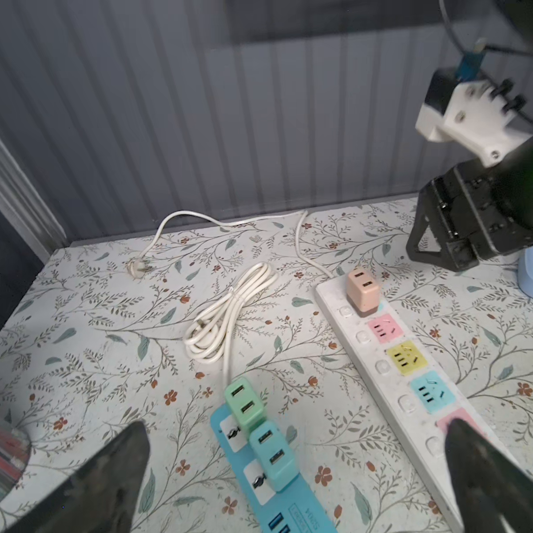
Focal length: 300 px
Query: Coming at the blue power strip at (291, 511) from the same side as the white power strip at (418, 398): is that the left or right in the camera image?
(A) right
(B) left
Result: A
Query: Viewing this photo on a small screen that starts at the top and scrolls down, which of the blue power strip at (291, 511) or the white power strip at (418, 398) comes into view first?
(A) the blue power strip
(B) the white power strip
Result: B
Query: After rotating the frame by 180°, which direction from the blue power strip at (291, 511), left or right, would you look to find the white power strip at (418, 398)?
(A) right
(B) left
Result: B
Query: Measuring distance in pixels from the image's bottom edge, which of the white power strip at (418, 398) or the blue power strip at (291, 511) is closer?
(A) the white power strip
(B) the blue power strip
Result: B
